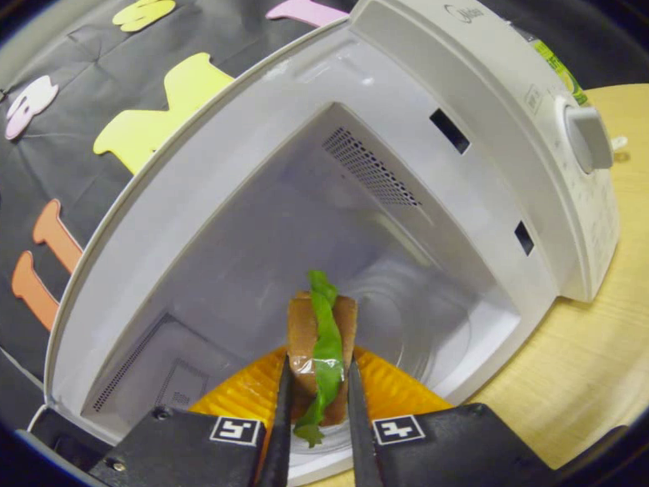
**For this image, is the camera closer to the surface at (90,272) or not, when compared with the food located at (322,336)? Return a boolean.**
True

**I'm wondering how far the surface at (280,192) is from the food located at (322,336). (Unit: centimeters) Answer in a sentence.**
Going straight from the food located at (322,336) to the surface at (280,192) covers 17.0 cm.

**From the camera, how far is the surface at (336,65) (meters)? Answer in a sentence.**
Seen from the camera, the surface at (336,65) lies at a depth of 0.078 m.

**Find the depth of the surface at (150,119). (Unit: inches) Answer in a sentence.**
The surface at (150,119) appears at a camera distance of 16.9 in.

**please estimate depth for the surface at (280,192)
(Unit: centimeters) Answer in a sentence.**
The camera is separated from the surface at (280,192) by 24.5 cm.

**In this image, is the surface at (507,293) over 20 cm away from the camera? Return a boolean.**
False

